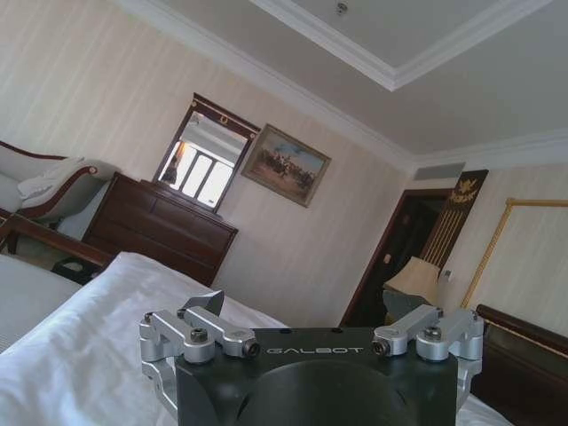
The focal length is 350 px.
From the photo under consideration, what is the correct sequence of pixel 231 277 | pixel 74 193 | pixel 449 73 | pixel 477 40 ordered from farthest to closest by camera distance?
pixel 231 277 → pixel 74 193 → pixel 449 73 → pixel 477 40

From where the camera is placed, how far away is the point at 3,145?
121.98 inches

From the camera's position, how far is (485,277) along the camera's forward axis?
246.0 centimetres

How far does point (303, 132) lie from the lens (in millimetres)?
3794

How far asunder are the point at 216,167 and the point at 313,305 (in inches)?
72.76

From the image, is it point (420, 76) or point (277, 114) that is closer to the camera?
point (420, 76)

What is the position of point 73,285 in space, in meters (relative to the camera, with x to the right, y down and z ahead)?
(-0.898, 0.285, 1.467)

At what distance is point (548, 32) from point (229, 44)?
2.667 metres

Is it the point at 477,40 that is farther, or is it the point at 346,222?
the point at 346,222

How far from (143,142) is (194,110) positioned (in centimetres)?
59.5

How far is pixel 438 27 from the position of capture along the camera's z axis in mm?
2197

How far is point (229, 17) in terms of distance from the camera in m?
2.972

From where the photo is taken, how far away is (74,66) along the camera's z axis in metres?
3.257

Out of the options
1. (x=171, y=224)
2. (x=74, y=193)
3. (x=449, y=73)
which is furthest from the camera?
(x=171, y=224)

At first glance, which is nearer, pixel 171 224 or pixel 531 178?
pixel 531 178

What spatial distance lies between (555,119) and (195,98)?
2964 millimetres

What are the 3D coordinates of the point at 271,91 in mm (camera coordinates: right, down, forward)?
(-155, -1330, 3688)

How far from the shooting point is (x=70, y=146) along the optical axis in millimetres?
3279

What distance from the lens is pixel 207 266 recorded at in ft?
10.454

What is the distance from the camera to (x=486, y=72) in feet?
7.286

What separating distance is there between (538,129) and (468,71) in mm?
755

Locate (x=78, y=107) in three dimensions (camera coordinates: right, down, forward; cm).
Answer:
(-195.9, -104.1, 328.0)

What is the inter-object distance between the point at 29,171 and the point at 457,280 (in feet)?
12.260
